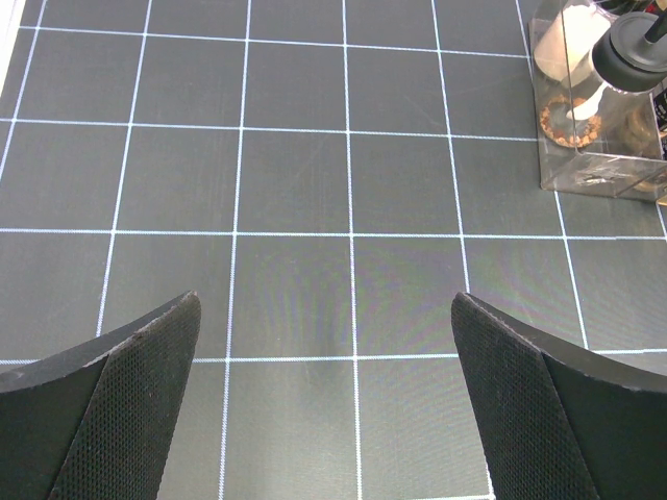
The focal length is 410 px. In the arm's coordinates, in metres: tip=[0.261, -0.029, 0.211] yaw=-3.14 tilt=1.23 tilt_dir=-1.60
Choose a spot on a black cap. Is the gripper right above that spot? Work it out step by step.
Black cap: pixel (631, 52)
Spot straight below the gripper: (307, 356)
Error right in the picture ≈ 0.249 m
Error up in the picture ≈ 0.225 m
Picture right, in the arm's axes = (cos(yaw), sin(yaw)) = (cos(-3.14), sin(-3.14)) = (-1.000, -0.002)
Picture up, in the arm's axes = (-sin(yaw), cos(yaw)) = (0.002, -1.000)
Move = error right × picture right + error up × picture up = 0.249 × (-1.000, -0.002) + 0.225 × (0.002, -1.000) = (-0.249, -0.225) m
Goal = tip + move = (0.261, -0.029) + (-0.249, -0.225) = (0.012, -0.254) m
Length of the move = √((-0.249)² + (-0.225)²) = 0.336 m
Lined up (within 0.02 m)? 0.336 ≥ 0.02, so no
